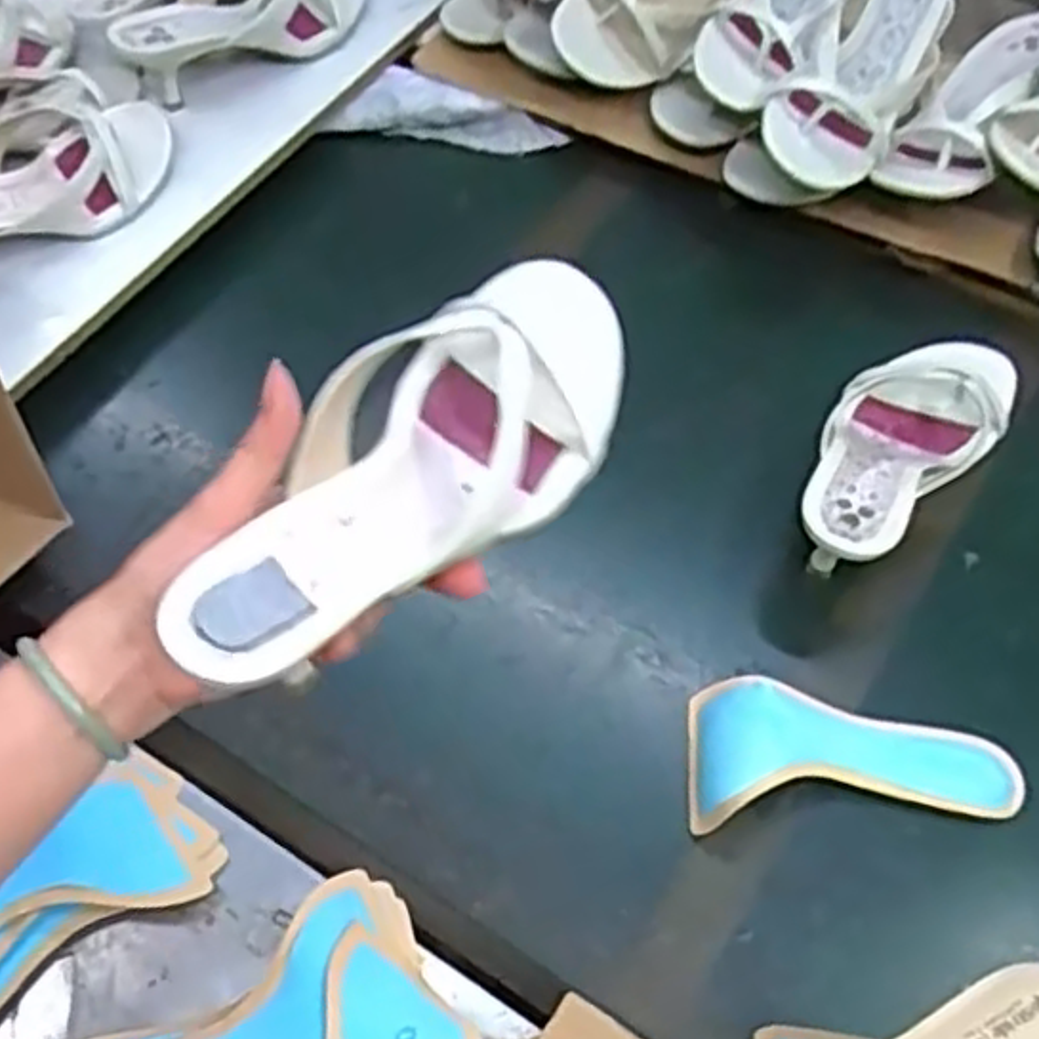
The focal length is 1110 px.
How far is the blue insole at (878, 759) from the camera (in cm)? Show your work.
Edges: (686, 789), (1022, 769)
True size ≈ 19.2 cm
Size in pixels = √((1022 - 686)² + (789 - 769)²) = 337 px
Distance from the camera = focal length × true size / size in pixels = 1110 × 19.2 / 337 = 63.2 cm
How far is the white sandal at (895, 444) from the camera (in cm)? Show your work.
Edges: (1011, 360), (808, 568)
True size ≈ 19.3 cm
Size in pixels = √((1011 - 808)² + (568 - 360)²) = 291 px
Distance from the camera = focal length × true size / size in pixels = 1110 × 19.3 / 291 = 73.6 cm
